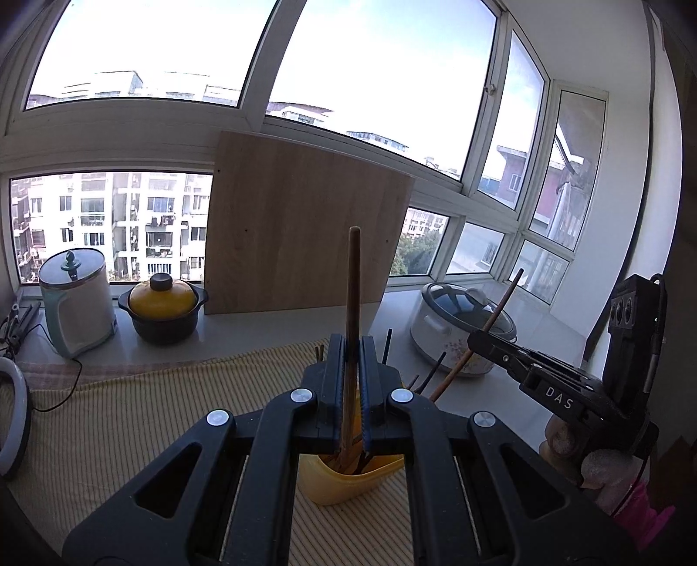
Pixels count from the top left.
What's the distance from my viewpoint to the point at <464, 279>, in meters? Around 1.443 m
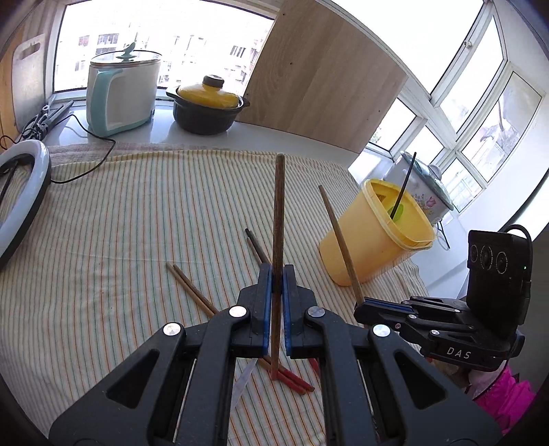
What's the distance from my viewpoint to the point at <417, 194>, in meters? Around 0.536 m
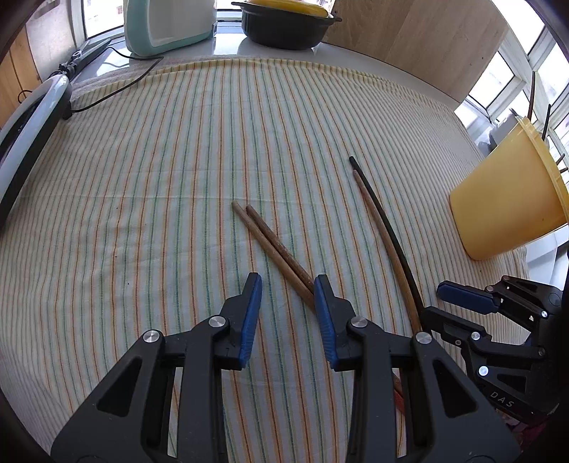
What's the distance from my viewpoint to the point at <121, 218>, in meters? Around 0.120 m
